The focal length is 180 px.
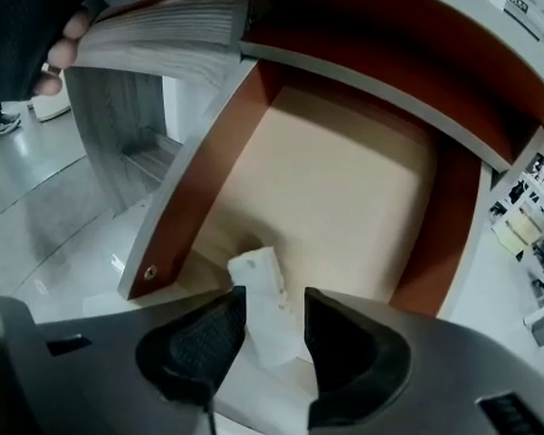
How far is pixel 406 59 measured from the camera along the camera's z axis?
7.4 centimetres

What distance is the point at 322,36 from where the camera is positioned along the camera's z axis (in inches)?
3.26

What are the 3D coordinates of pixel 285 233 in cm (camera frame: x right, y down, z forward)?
(1.1, 1.3, 14.8)

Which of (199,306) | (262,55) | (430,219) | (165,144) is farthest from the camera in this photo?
(165,144)

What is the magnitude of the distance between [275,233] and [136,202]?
0.836m

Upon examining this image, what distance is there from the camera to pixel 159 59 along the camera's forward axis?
127 millimetres

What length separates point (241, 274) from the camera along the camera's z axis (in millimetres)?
124

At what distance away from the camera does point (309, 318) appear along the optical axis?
0.097m

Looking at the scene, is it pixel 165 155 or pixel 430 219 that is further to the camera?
pixel 165 155

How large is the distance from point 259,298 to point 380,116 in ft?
0.609

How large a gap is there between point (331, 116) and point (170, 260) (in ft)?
0.608

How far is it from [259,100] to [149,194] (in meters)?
0.836

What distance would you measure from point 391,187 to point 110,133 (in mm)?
765

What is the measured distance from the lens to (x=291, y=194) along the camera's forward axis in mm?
149

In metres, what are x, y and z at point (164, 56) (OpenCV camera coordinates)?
(-0.105, -0.151, 0.123)

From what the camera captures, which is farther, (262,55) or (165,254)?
(165,254)

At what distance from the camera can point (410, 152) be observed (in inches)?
5.39

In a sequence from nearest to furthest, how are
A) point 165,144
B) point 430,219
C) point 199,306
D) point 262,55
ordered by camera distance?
point 199,306 → point 262,55 → point 430,219 → point 165,144

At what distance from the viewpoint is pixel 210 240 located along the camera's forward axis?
15.6cm

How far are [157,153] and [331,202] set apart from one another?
69.4 cm

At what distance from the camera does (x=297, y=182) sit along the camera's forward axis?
0.149 meters

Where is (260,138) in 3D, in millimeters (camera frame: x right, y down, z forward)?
(-10, -70, 155)

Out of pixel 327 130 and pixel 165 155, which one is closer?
pixel 327 130
